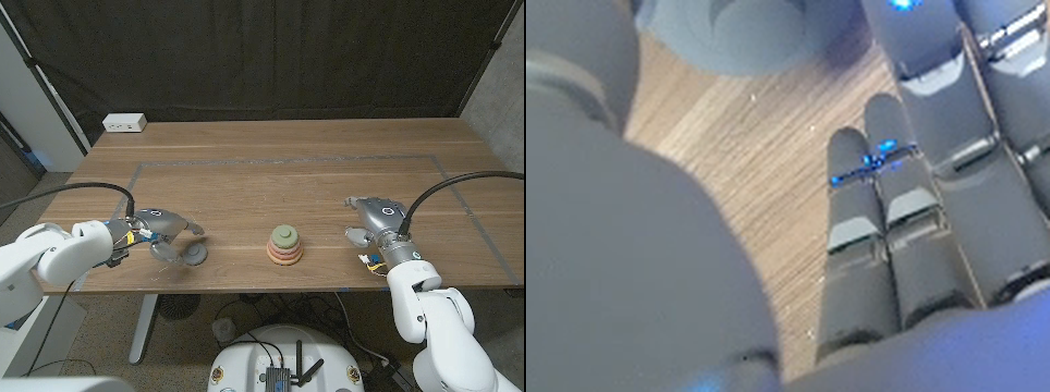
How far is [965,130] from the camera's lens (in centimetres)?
10.9

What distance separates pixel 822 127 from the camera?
0.823 feet

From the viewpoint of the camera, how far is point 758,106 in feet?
0.773

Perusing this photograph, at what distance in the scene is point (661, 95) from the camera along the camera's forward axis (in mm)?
224

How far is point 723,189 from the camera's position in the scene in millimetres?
277

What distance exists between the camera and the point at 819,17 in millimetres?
173

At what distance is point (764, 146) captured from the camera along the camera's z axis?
25.6 centimetres

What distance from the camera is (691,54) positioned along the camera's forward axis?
18.3 centimetres

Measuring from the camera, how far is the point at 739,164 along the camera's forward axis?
265 mm
